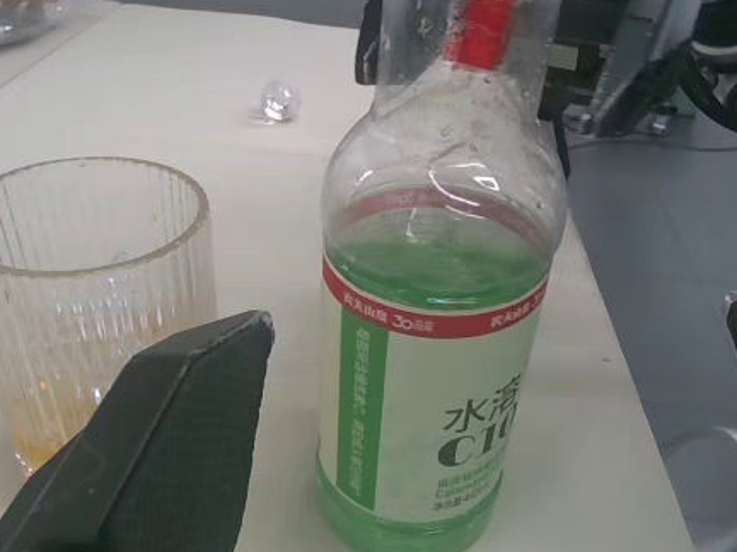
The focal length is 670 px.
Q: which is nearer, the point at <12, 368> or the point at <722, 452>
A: The point at <12, 368>
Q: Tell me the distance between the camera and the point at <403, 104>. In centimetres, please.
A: 15.2 cm
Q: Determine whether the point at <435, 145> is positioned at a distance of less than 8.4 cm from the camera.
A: Nope
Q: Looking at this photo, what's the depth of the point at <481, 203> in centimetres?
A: 15.4 cm
